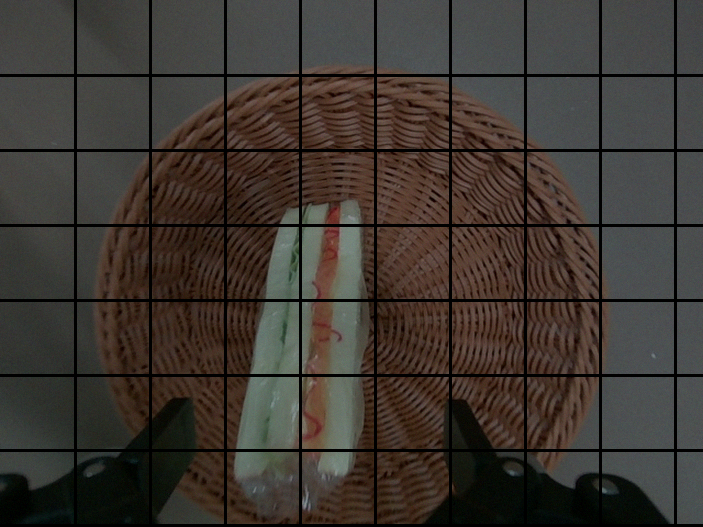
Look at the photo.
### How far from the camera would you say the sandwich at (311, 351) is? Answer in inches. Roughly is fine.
Close to 8 inches.

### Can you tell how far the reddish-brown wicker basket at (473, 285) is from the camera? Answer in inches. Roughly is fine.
11 inches, roughly.

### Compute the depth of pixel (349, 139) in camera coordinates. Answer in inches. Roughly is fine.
10 inches.

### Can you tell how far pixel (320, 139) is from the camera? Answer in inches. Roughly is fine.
The depth is 10 inches.

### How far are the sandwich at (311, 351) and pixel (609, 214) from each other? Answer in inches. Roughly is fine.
I'd say 8 inches.

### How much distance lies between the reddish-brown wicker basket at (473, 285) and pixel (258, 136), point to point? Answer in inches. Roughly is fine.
Around 6 inches.

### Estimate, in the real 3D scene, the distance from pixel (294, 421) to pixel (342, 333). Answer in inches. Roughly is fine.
2 inches

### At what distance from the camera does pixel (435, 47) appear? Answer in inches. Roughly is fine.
Somewhere near 10 inches.

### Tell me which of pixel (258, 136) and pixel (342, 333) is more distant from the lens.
I think pixel (258, 136).

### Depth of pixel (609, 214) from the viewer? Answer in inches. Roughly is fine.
Depth: 11 inches.

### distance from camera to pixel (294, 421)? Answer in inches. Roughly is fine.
Maybe 7 inches.

